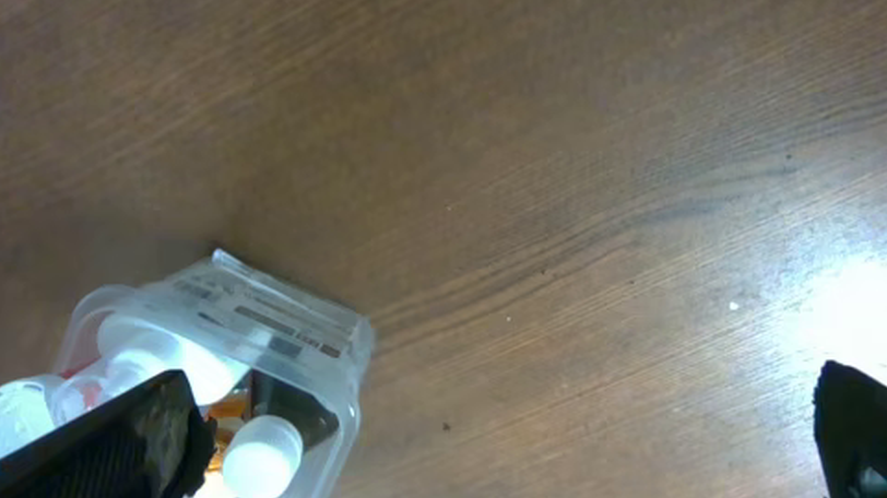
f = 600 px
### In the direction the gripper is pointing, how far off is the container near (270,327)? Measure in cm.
~17.9cm

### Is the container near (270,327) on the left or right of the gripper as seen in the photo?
left

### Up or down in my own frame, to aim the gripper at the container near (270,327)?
down

